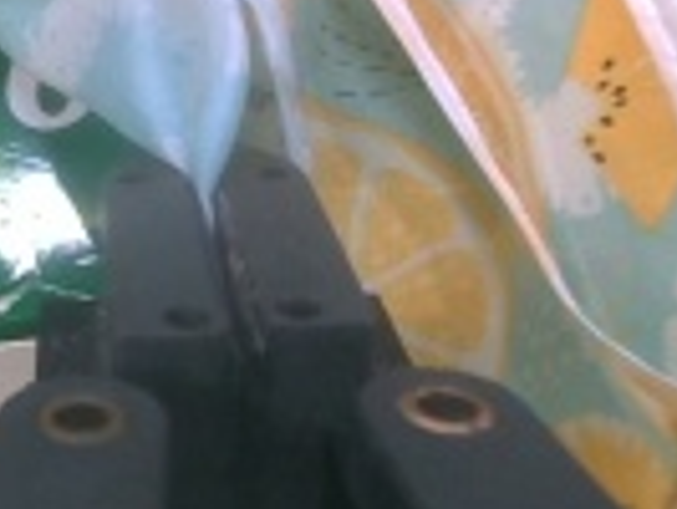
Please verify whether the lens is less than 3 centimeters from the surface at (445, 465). no
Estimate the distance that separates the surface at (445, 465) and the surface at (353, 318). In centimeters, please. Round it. 2
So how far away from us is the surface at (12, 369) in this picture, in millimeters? 134
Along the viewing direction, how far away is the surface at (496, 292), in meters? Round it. 0.19
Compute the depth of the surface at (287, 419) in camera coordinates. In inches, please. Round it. 3
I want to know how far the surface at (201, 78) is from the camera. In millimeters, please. 135
